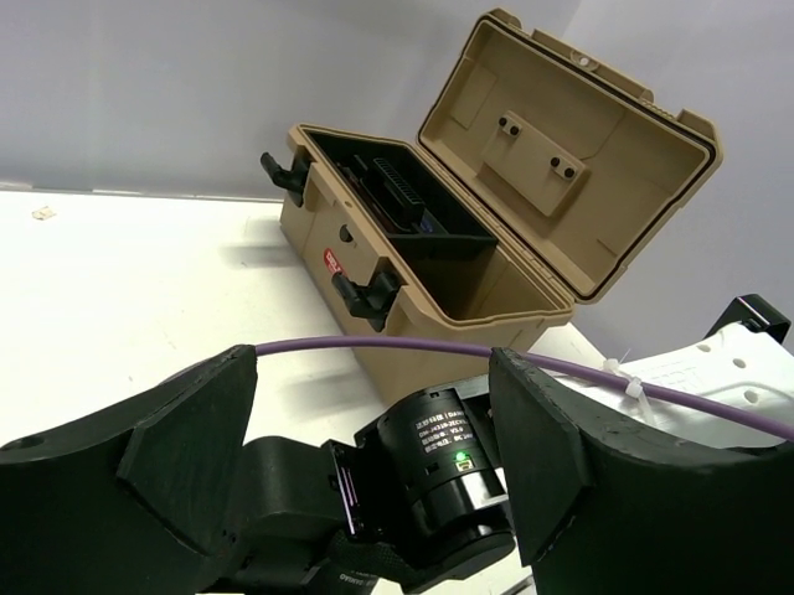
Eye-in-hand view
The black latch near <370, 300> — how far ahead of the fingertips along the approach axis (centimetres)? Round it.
27 cm
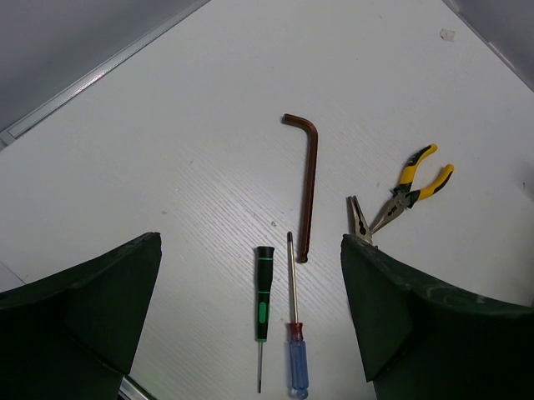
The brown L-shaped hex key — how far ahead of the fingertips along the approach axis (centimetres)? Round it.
25 cm
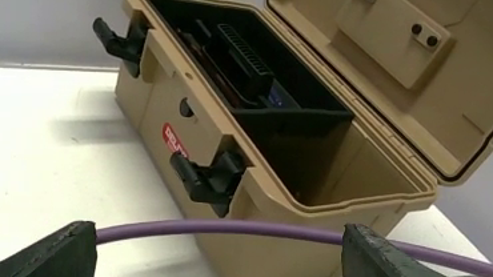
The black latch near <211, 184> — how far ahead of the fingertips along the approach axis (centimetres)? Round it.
25 cm
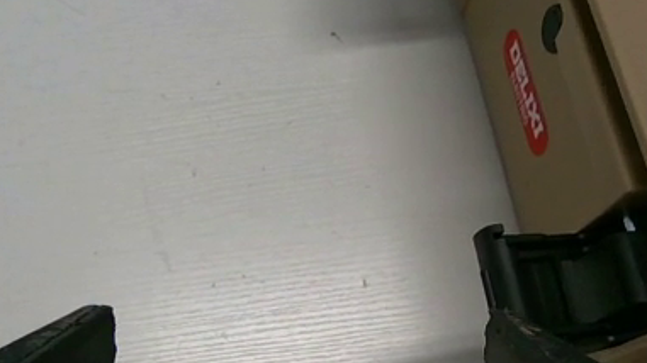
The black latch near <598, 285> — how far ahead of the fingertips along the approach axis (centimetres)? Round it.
8 cm
